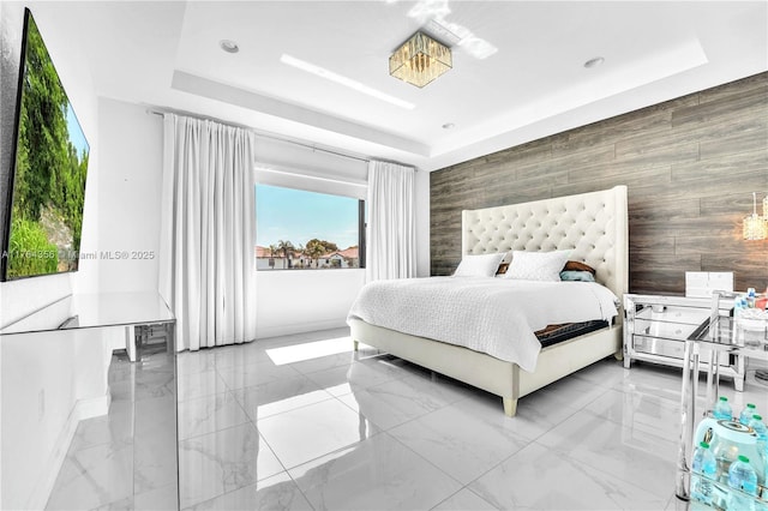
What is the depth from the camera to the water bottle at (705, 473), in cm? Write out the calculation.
Edges: (706, 441), (702, 503)
True size across the line of sight ≈ 17.8 cm
Size in the image = √((706 - 702)² + (503 - 441)²) = 62 px
Focal length ≈ 330 px
Depth = focal length · true size / size in the image = 330 · 17.8 / 62 = 94.7 cm
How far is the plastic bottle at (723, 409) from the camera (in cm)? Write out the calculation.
Edges: (722, 396), (722, 420)
True size across the line of sight ≈ 7.6 cm
Size in the image = 420 - 396 = 24 px
Depth = focal length · true size / size in the image = 330 · 7.6 / 24 = 104.5 cm
